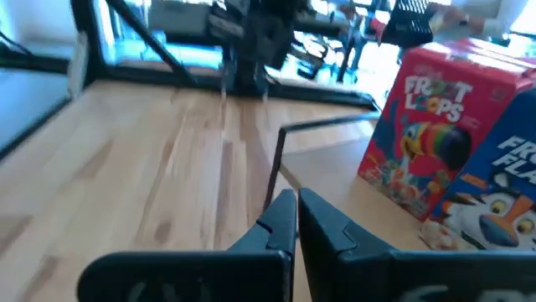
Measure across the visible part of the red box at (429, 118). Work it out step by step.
Real size ≈ 12.7 cm
Opposite edges: (375, 185), (481, 55)
Apparent size = √((481 − 375)² + (185 − 55)²) = 168 px
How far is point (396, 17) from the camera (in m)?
2.120
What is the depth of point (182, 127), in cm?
55.4
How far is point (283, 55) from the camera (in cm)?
37.9
